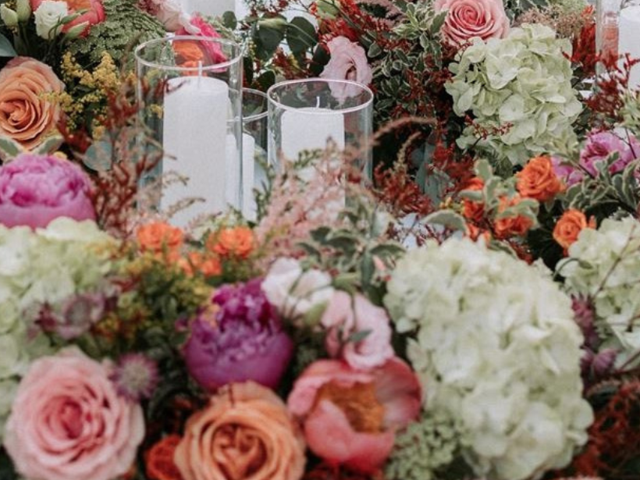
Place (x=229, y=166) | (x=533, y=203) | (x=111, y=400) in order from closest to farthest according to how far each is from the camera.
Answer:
(x=111, y=400)
(x=533, y=203)
(x=229, y=166)

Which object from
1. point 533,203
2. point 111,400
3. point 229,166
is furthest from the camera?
point 229,166

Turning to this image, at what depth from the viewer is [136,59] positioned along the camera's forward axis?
152cm

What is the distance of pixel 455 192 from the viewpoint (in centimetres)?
163

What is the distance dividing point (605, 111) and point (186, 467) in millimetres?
692

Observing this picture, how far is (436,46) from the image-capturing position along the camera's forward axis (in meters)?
1.84

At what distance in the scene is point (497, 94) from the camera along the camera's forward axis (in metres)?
1.79

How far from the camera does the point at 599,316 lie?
4.16 ft

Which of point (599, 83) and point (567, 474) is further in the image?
point (599, 83)

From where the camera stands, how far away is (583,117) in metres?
1.89

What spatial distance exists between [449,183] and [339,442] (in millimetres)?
772

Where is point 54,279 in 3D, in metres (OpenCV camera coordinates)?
(-0.20, 0.03, 1.08)

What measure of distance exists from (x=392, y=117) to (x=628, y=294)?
2.30 ft

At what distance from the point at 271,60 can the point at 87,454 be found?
113cm

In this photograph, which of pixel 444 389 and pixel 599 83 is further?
pixel 599 83

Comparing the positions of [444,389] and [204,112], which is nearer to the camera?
[444,389]

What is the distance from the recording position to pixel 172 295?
109 centimetres

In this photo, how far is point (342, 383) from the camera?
1.05m

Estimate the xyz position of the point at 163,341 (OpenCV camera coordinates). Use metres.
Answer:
(-0.12, 0.08, 1.08)

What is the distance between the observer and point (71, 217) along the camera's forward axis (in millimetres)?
1192

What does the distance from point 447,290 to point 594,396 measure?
0.19 m

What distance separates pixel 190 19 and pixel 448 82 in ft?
1.24

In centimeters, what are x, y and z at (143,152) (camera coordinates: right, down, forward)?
(-15, -7, 122)
